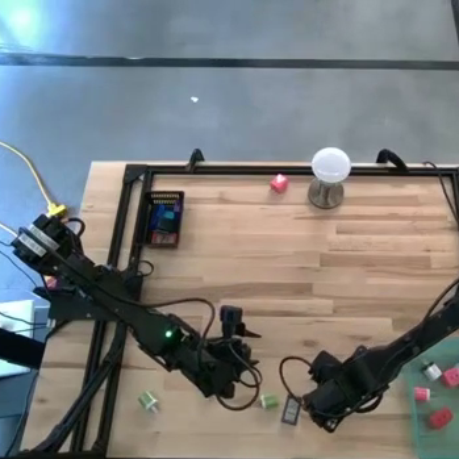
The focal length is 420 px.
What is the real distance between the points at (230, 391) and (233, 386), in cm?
1.1
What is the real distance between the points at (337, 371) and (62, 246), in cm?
51.7
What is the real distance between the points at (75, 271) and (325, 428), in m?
0.53
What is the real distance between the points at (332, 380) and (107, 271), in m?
0.53
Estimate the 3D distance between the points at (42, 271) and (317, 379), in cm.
52.0
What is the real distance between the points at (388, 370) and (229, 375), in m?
0.33
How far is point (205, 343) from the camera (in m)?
0.80
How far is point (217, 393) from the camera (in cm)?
83.4
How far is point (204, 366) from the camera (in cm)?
70.5
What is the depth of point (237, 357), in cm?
78.2
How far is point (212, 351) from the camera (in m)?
0.80
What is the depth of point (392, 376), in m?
0.67
